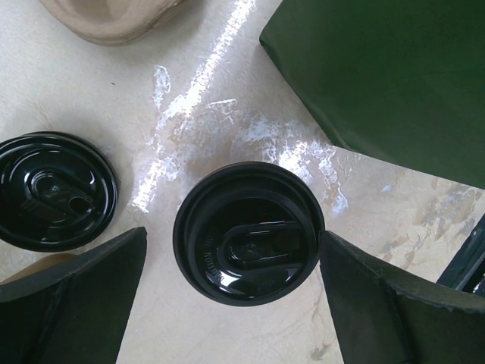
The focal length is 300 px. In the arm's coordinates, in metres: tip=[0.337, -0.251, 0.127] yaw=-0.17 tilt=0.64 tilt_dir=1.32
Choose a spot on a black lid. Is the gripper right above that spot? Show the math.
Black lid: at (248, 233)
Where the gripper would land: (230, 231)
Error right in the picture ≈ 0.009 m
Error up in the picture ≈ -0.001 m
Picture right, in the arm's axes = (cos(yaw), sin(yaw)) = (cos(-0.17), sin(-0.17)) = (0.986, -0.169)
Picture up, in the arm's axes = (-sin(yaw), cos(yaw)) = (0.169, 0.986)
Move = error right · picture right + error up · picture up = 0.009 · (0.986, -0.169) + (-0.001) · (0.169, 0.986) = (0.009, -0.003) m
Goal = tip + move = (0.337, -0.251) + (0.009, -0.003) = (0.346, -0.254) m
Distance to move = √(0.009² + (-0.003)²) = 0.009 m
Lined up (within 0.02 m)? 0.009 < 0.02, so yes
